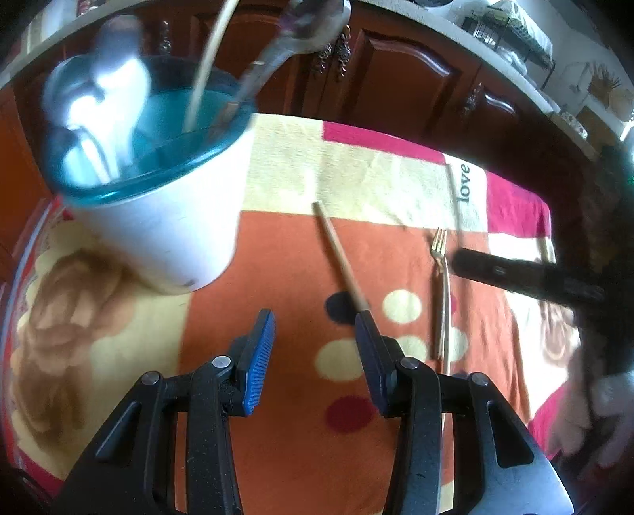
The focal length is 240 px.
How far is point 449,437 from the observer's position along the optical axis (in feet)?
0.451

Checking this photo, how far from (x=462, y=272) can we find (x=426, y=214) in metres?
0.140

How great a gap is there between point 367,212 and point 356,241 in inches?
1.55

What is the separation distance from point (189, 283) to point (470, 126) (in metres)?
0.843

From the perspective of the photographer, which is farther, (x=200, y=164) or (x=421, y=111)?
(x=421, y=111)

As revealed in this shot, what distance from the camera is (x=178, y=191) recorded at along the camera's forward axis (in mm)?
82

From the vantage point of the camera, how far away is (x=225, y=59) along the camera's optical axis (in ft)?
1.350

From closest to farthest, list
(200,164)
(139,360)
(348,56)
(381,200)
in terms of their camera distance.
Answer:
(200,164) < (139,360) < (381,200) < (348,56)

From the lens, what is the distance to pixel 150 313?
150 mm

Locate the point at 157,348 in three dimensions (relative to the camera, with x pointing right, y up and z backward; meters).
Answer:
(-0.110, -0.063, -0.139)

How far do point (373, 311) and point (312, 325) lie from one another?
52 mm

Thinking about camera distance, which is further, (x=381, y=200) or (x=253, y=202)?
(x=381, y=200)

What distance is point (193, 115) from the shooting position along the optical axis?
4.87 inches

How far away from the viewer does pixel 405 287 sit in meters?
0.208

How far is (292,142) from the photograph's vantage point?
0.224 metres

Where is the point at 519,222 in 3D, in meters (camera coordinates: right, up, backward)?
(0.345, 0.063, -0.297)

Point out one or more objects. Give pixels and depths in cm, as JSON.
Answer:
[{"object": "patterned cloth", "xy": [356, 166], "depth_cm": 23.9}, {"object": "gold fork", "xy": [445, 290], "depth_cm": 21.4}]

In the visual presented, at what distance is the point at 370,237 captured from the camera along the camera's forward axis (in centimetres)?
23.0
